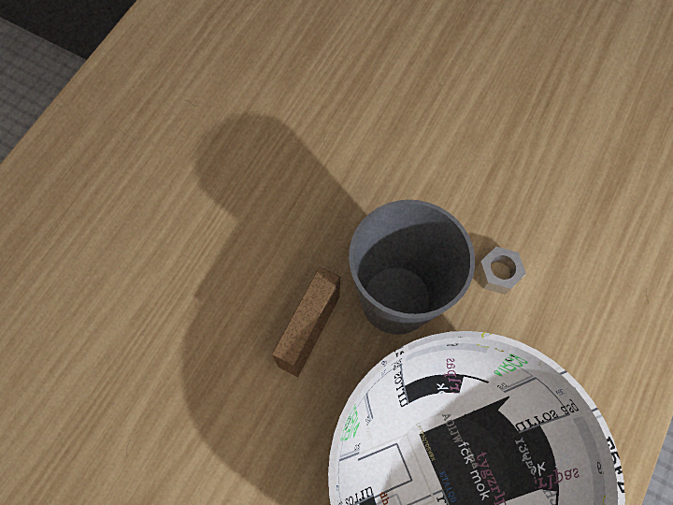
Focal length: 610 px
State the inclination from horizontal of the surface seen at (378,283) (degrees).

~0 deg

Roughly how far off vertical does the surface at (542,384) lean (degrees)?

~12 deg

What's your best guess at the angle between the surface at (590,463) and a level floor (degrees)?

~79 deg

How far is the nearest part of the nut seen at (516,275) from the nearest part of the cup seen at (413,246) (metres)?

~0.04 m

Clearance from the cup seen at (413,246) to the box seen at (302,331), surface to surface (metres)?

~0.01 m

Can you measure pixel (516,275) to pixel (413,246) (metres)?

~0.09 m

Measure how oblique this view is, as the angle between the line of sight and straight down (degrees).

~20 deg

